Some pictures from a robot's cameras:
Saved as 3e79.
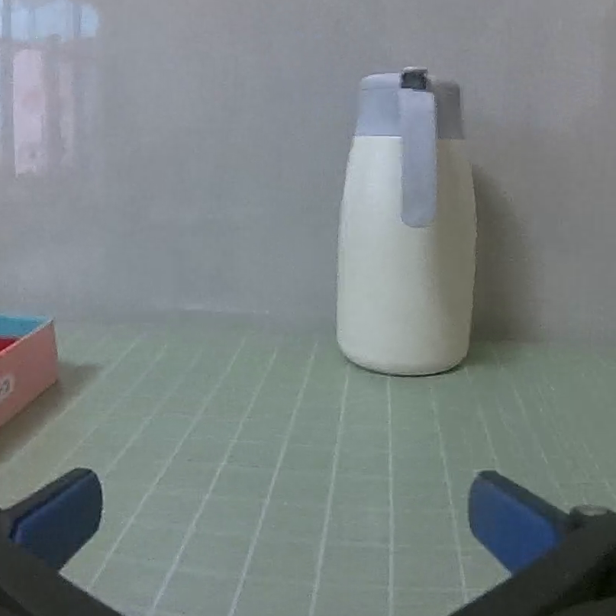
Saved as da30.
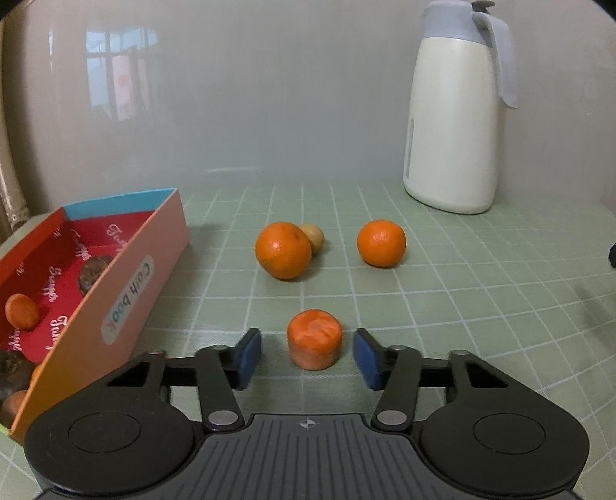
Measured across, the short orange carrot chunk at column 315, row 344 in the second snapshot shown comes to 29 millimetres.
